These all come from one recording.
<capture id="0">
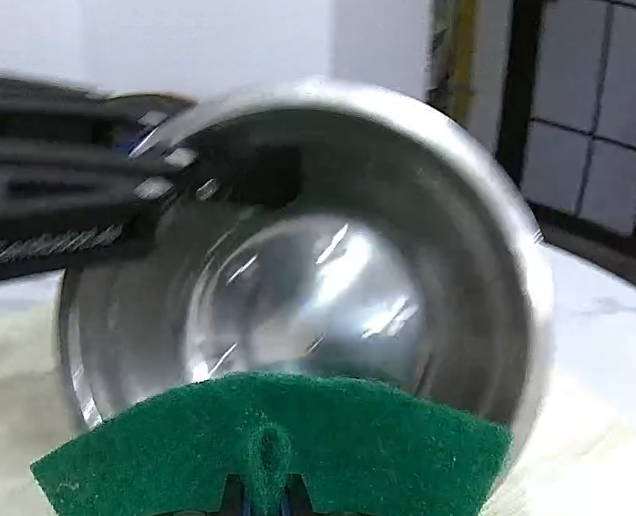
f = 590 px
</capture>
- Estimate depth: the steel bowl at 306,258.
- About 18.7 centimeters.
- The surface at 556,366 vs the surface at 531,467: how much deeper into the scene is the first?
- Approximately 6.7 centimeters.
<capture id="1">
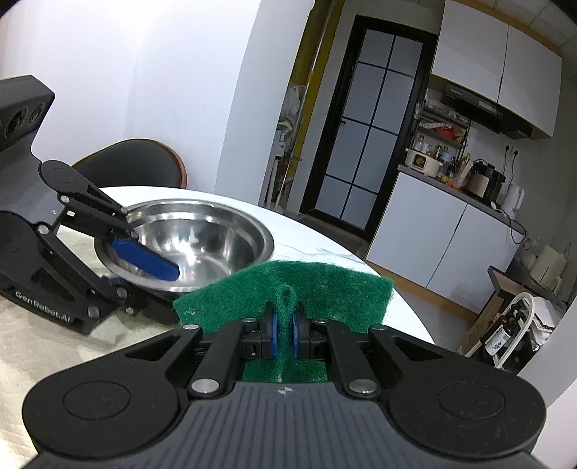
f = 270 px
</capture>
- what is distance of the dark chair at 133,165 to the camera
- Around 59.1 centimeters.
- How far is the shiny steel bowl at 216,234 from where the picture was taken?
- Approximately 24.7 centimeters.
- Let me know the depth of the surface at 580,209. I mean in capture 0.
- Estimated at 213.3 centimeters.
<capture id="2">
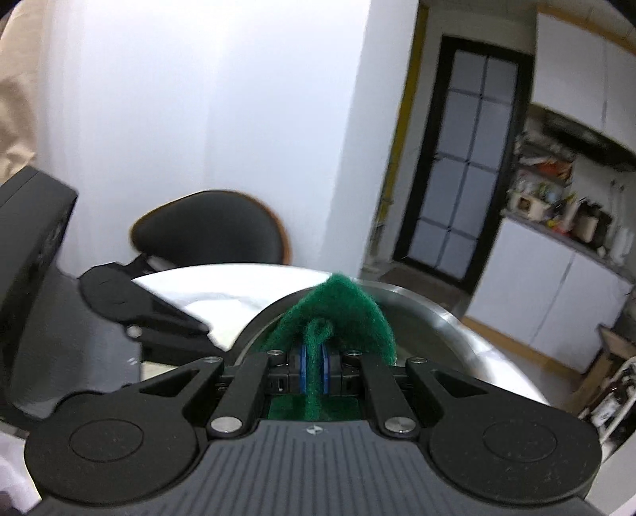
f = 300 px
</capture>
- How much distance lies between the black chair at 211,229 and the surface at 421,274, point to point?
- Around 195.0 centimeters, point to point.
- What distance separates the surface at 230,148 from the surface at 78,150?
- About 39.8 centimeters.
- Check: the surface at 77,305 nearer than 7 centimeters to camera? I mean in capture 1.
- No
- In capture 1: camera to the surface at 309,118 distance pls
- Around 203.7 centimeters.
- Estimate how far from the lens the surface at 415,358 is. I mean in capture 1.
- It's about 7.0 centimeters away.
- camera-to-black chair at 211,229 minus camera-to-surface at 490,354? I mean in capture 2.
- I'd say 33.3 centimeters.
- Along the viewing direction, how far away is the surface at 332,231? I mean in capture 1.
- It's 227.2 centimeters away.
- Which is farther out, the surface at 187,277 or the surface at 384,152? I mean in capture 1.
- The surface at 384,152, by depth.
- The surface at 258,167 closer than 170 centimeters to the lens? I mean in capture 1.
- Yes
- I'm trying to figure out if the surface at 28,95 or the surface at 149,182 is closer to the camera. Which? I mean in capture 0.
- Looks like the surface at 149,182.
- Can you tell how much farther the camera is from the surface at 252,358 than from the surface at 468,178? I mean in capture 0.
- Roughly 3.5 centimeters farther from the camera.
